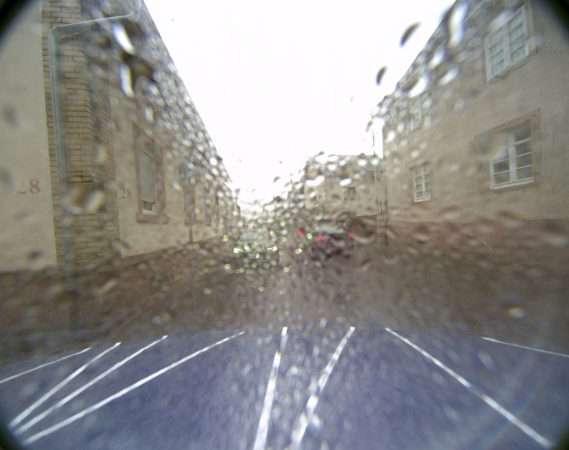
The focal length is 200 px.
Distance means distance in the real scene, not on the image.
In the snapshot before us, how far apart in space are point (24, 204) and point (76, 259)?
3.33 ft

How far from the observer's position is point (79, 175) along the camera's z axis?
2.86 meters

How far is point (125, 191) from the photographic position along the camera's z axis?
3883 mm

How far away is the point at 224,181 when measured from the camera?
13456 millimetres

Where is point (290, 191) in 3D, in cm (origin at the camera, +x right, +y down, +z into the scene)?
(70, -513, 2838)

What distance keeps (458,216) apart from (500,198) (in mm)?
1249

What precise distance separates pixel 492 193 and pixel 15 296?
33.1 ft

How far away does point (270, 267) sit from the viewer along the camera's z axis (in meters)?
7.88

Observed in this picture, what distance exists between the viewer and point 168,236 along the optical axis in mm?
5588

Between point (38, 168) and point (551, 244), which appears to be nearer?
point (38, 168)

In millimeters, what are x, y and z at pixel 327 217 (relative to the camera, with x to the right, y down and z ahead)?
(4351, -982, 20668)

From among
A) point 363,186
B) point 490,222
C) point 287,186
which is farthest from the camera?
point 287,186

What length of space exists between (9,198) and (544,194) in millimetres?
9735

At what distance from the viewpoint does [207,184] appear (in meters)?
10.7

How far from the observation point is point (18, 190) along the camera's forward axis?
280 cm

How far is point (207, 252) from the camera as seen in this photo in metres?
9.68

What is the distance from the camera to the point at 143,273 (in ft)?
13.9

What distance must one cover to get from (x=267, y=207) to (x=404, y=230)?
2555 inches

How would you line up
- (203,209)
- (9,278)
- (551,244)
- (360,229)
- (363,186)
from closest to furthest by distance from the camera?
(9,278) < (551,244) < (203,209) < (360,229) < (363,186)

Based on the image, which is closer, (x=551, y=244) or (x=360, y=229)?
(x=551, y=244)

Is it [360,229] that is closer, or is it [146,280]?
[146,280]

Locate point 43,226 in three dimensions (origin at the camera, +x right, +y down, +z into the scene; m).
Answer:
(-3.42, -0.01, 2.82)

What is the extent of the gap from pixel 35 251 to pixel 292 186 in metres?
26.6
